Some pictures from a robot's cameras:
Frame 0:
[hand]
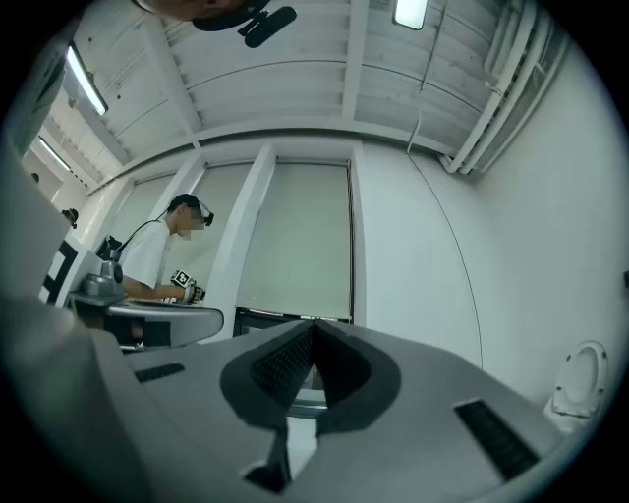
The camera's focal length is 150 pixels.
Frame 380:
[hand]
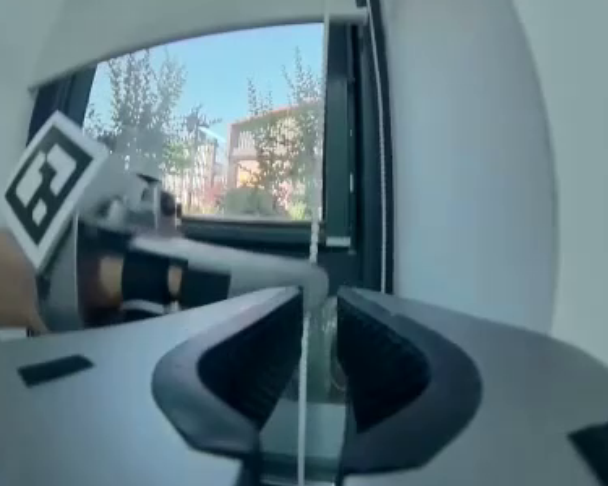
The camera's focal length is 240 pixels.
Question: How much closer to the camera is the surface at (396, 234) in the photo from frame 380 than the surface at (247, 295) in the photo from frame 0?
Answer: 58.5cm

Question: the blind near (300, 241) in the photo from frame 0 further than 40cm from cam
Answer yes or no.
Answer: yes

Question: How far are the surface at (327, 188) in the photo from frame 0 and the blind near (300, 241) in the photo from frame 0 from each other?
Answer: approximately 53.5cm

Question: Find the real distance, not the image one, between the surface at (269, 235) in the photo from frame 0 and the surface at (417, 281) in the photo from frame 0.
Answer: approximately 95.8cm

